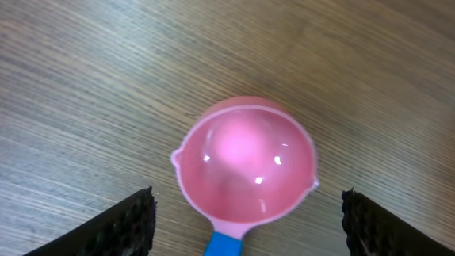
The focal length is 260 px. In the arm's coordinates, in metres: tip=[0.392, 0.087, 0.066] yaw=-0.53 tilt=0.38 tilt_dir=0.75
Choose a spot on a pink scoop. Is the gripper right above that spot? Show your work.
Pink scoop: at (246, 168)
Going straight down, the gripper lands at: (240, 155)
Error right in the image ≈ 0.004 m
Error up in the image ≈ -0.009 m
Image right, in the arm's axes = (cos(yaw), sin(yaw)) = (cos(-0.53), sin(-0.53)) = (0.863, -0.506)
Image up, in the arm's axes = (-sin(yaw), cos(yaw)) = (0.506, 0.863)
Move = error right × image right + error up × image up = 0.004 × (0.863, -0.506) + (-0.009) × (0.506, 0.863) = (-0.001, -0.010) m
New position = tip + move = (0.392, 0.087) + (-0.001, -0.010) = (0.391, 0.077) m
Length of the move = √((-0.001)² + (-0.010)²) = 0.010 m
Lined up (within 0.02 m)? 0.010 < 0.02, so yes
